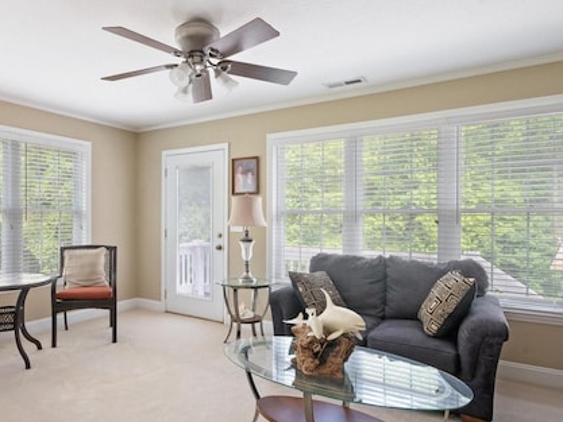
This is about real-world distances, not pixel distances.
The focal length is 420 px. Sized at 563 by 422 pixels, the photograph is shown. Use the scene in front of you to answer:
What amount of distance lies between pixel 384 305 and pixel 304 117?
6.89ft

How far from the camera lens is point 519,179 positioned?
11.9ft

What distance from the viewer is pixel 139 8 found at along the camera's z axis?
2.41 meters

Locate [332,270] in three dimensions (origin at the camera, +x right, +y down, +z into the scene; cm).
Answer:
(44, 54, 383)

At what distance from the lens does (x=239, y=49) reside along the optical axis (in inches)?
95.0

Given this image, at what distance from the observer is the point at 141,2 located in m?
2.34

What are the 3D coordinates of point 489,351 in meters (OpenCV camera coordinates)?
(1.19, 0.83, 2.62)

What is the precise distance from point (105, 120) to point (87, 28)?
2627mm

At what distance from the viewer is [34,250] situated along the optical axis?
425 cm

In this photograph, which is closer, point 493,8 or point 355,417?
point 355,417

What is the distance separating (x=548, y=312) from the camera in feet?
11.5

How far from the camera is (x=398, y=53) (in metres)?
3.35

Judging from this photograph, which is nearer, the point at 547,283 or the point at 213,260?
the point at 547,283

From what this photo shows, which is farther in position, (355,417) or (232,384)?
(232,384)

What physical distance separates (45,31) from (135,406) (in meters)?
2.60

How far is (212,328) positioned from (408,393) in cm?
305

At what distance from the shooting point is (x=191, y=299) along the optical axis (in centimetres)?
517

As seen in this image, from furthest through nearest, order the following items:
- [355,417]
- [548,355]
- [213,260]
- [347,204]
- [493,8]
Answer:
[213,260]
[347,204]
[548,355]
[493,8]
[355,417]

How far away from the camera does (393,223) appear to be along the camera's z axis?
406cm

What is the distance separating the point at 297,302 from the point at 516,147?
2.14m

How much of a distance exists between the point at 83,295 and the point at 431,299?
3.10 metres

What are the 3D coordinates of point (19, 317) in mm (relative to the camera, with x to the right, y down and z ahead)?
(-2299, 936, 3333)

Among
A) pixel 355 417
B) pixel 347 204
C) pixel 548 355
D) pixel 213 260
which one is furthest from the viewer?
pixel 213 260
